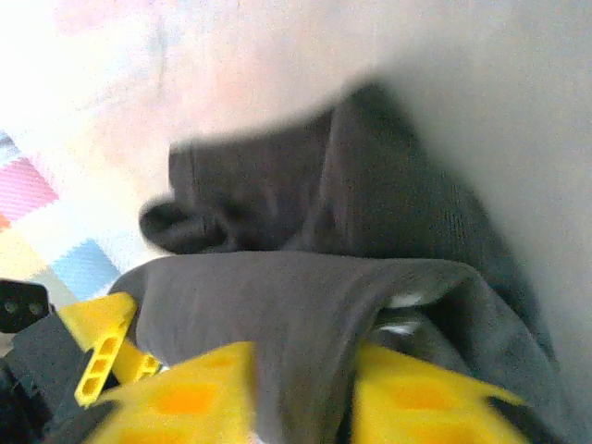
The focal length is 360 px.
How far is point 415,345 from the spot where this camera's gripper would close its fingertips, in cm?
3.4

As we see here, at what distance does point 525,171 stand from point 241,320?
3.73 inches

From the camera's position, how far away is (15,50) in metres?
0.309

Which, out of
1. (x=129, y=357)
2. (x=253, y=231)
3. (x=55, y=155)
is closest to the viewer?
(x=253, y=231)

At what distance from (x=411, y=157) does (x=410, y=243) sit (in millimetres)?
29

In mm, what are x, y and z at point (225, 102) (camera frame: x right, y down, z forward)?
(-31, -57, 170)

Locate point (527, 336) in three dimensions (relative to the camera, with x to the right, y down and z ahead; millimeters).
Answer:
(74, 35, 113)

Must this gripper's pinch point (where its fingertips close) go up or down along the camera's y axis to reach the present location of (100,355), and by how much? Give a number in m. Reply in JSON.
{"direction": "down", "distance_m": 0.040}

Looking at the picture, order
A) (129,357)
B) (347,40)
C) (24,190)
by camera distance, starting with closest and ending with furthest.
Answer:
(347,40) < (129,357) < (24,190)

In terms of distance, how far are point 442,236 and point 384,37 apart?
6.4 cm

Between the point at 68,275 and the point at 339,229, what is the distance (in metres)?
0.652

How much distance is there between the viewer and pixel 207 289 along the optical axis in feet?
0.472

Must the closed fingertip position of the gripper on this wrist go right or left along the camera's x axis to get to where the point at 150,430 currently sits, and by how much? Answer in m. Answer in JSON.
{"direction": "left", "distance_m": 0.024}

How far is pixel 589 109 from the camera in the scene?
0.085 m

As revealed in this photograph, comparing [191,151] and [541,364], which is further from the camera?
[191,151]

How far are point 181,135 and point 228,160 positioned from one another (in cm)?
4.7

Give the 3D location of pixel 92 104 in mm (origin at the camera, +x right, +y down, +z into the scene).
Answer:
(-152, -90, 274)

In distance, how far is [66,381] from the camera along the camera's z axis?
0.193 meters

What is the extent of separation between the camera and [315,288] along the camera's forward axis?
0.098 m

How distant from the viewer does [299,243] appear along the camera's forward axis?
0.169 metres

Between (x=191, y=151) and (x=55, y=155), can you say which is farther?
(x=55, y=155)

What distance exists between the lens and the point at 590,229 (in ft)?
0.330

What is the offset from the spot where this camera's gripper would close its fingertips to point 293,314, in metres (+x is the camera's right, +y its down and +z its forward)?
(-0.001, -0.011, 0.004)

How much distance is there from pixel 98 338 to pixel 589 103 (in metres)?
0.231

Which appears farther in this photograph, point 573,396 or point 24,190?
point 24,190

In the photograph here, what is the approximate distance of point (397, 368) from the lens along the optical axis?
7.3cm

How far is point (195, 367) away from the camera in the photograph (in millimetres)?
75
